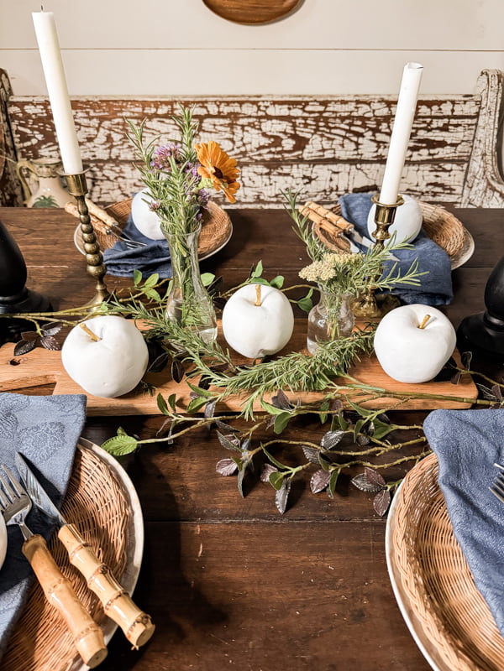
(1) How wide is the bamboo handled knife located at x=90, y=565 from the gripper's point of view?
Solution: Looks like 2.3 centimeters.
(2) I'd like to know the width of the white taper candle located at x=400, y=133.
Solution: That'd be about 2.3 centimeters.
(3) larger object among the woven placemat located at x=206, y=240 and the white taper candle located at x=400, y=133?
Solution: Probably the woven placemat.
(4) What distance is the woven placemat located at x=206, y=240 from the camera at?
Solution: Looks like 135.7 centimeters.
